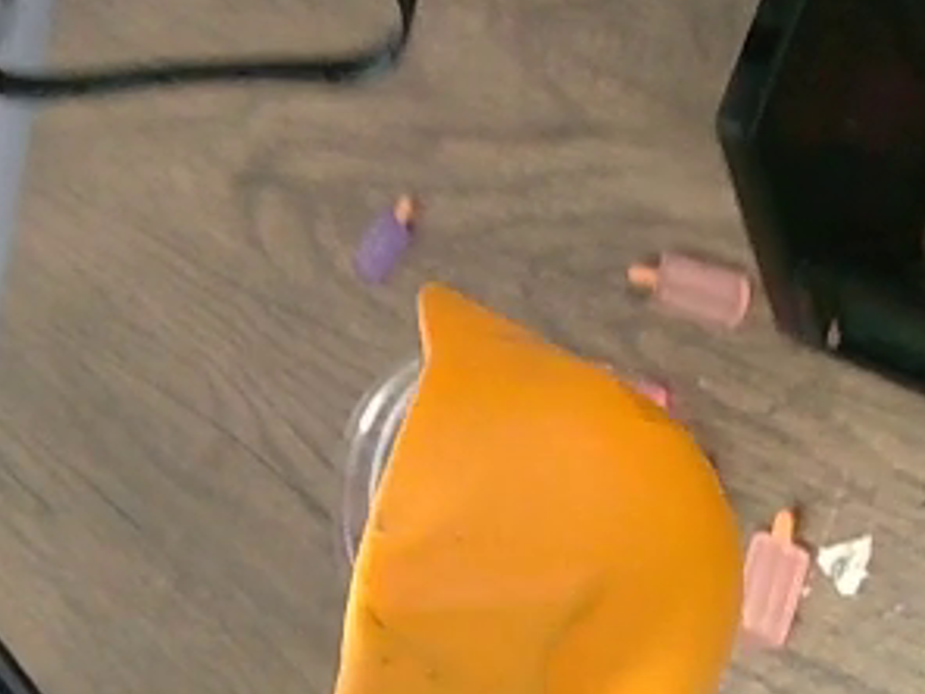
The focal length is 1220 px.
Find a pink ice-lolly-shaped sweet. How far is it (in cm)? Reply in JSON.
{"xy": [779, 564], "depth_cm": 30.1}
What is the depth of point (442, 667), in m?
0.114
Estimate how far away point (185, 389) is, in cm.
51.9
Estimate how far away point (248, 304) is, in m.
0.486
